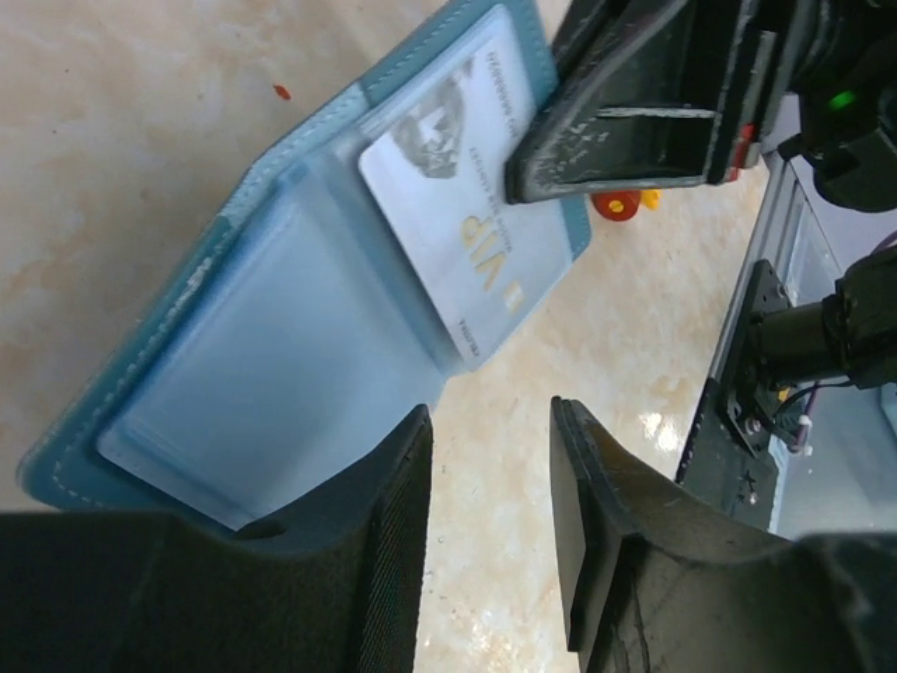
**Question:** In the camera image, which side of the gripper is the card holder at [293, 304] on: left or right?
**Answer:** left

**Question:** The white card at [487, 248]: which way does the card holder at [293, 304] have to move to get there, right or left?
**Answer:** right

